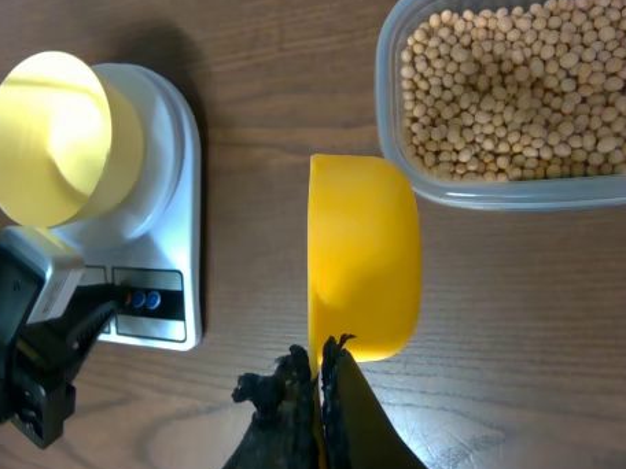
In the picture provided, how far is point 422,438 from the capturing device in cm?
28.9

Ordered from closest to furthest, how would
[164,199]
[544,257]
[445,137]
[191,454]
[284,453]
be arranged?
[284,453] < [445,137] < [544,257] < [164,199] < [191,454]

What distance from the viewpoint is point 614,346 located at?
0.834 feet

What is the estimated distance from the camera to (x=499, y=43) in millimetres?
230

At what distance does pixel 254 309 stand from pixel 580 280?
0.694ft

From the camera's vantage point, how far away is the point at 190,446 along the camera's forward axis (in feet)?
1.14

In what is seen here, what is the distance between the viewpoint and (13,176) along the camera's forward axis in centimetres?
31.8

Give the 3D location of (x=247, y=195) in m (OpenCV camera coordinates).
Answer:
(-0.049, -0.029, 0.333)

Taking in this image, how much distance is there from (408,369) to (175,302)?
173mm

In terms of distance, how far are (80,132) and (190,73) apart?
0.314ft

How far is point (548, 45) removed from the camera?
0.22m

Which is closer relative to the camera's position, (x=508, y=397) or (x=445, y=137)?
(x=445, y=137)

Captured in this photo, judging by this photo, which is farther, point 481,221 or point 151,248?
point 151,248

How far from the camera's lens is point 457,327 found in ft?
0.93

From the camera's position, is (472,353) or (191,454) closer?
(472,353)

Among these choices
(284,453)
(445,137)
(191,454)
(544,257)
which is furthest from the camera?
(191,454)

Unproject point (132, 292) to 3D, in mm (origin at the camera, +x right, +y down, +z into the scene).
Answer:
(-140, 45, 343)

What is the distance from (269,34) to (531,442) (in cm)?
32.4

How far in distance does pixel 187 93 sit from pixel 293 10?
105 mm

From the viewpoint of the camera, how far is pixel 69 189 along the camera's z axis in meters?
0.34

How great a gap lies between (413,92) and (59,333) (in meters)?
0.25

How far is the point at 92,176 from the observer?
0.33m

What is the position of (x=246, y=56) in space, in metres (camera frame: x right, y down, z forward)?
(-0.051, -0.135, 0.335)
